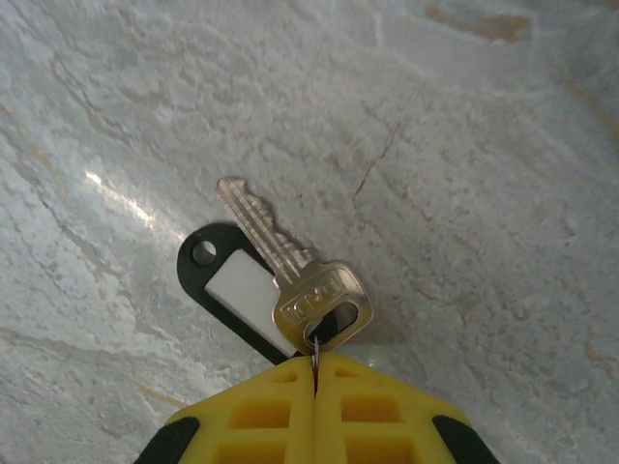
the surface at (202, 252) distance from viewpoint = 4.1in
estimated 3D distance, the surface at (217, 368) to the surface at (132, 422) = 1.4in
measured depth of the surface at (360, 120) = 3.6in
the surface at (278, 238) depth (from camera) = 3.9in
the surface at (486, 47) observed depth = 3.4in
